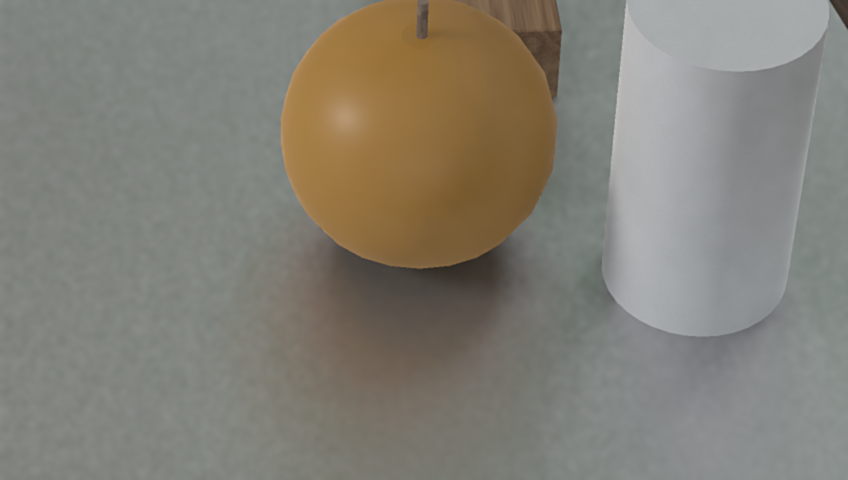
Pixel (587,355) is at a depth of 662 mm.
The range from the camera to the cylinder @ (710,158) is 627 mm.
The distance from the camera to pixel (289,232) is 688 mm.
The distance of pixel (7,233) from the cylinder @ (710,158) is about 172 mm.
Judging by eye, pixel (650,10) is 623 mm from the camera.
In this image, the depth of pixel (7,233) is roughly 685 mm.
